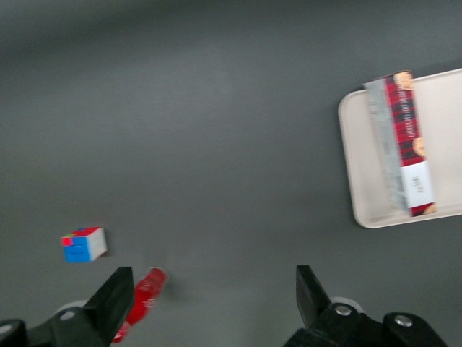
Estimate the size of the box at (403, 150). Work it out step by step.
Real span ~ 24.2 cm
Edge pixels: (386, 76), (418, 215)
Span in pixels = sqrt((418 - 386)**2 + (215 - 76)**2) = 143 px
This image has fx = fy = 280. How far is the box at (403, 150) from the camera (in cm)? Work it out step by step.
Distance from the camera = focal length * real span / span in pixels = 280 * 24.2 / 143 = 47.4 cm
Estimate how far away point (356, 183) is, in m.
0.548
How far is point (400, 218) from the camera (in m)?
0.549
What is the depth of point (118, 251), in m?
0.629
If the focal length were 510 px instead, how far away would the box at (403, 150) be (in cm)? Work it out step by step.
Distance from the camera = focal length * real span / span in pixels = 510 * 24.2 / 143 = 86.3 cm
